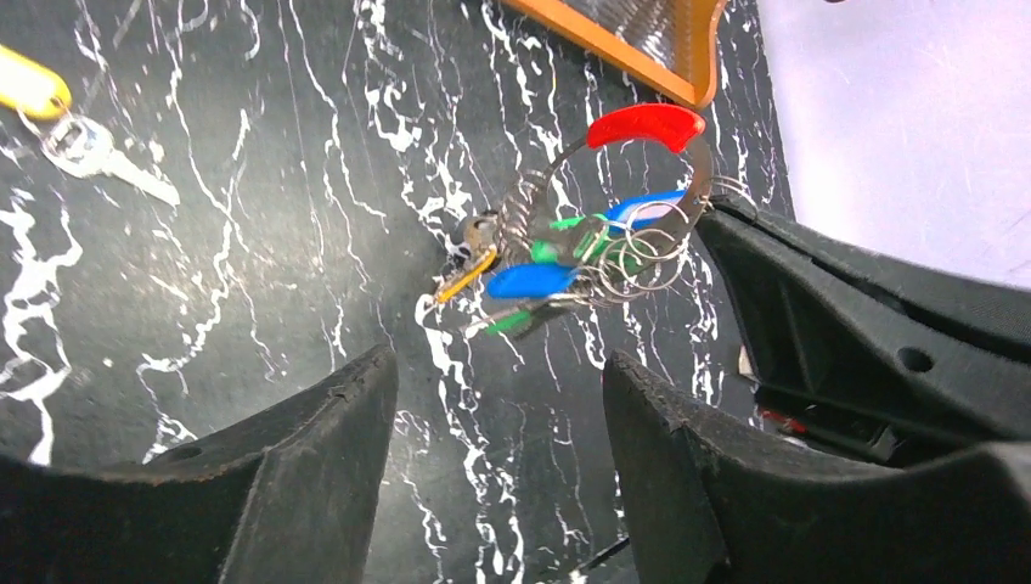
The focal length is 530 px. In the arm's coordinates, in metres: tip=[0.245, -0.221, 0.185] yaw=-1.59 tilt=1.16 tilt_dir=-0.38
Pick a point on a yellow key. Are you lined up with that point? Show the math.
Yellow key: pixel (33, 88)
Spot straight below the gripper: (304, 368)
Offset right in the image ~ -0.122 m
Offset up in the image ~ 0.117 m
Image right, in the arm's axes = (cos(yaw), sin(yaw)) = (cos(-1.59), sin(-1.59)) = (-0.019, -1.000)
Image up, in the arm's axes = (-sin(yaw), cos(yaw)) = (1.000, -0.019)
Move = offset right * image right + offset up * image up = -0.122 * (-0.019, -1.000) + 0.117 * (1.000, -0.019) = (0.119, 0.120) m
New position = tip + move = (0.245, -0.221) + (0.119, 0.120) = (0.364, -0.101) m
Distance to move = sqrt(0.119**2 + 0.120**2) = 0.169 m
Lined up (within 0.02 m)? 0.169 >= 0.02, so no
